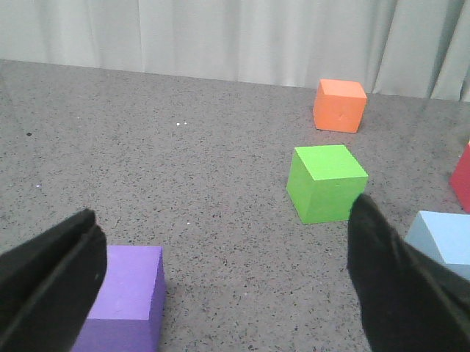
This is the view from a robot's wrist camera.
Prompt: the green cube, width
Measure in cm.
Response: 9.2 centimetres.

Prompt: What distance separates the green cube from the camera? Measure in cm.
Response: 36.1 centimetres.

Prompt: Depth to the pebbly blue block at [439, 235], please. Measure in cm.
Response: 30.9 centimetres.

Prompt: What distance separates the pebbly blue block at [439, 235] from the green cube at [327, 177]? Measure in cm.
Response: 10.7 centimetres.

